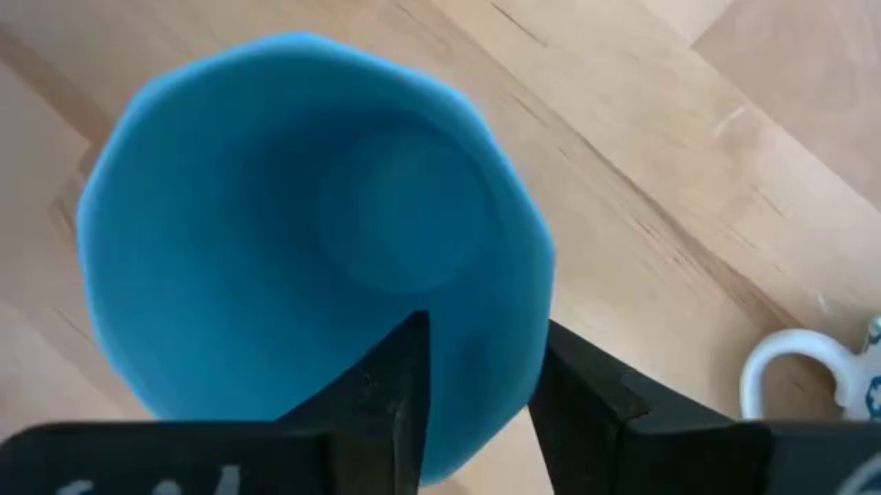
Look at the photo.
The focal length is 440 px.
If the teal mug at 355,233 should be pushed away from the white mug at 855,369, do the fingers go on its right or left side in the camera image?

right

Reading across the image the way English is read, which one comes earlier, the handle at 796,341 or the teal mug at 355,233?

the teal mug

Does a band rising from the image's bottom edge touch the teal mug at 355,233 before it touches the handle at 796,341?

no

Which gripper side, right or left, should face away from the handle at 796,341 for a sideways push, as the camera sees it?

left

